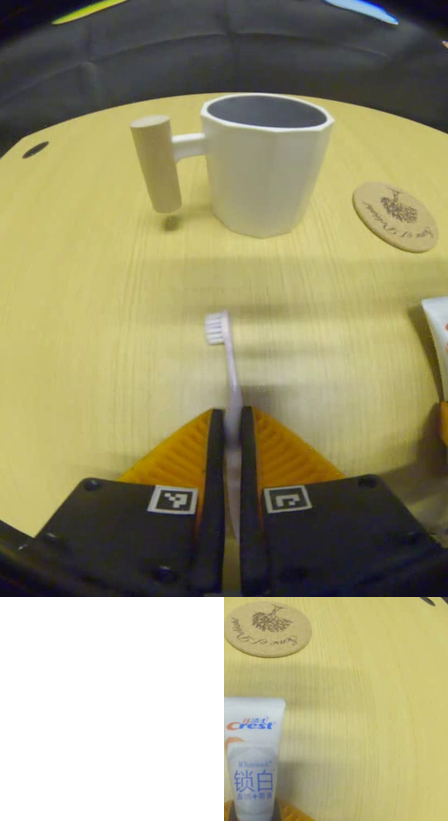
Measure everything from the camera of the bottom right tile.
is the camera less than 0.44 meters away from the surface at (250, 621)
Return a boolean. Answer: True
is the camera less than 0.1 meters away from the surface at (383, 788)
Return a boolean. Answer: False
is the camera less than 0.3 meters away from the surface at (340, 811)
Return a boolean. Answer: True
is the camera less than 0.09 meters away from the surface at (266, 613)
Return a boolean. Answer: False
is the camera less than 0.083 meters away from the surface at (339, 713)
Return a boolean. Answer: False
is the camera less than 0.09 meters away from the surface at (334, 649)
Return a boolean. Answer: False
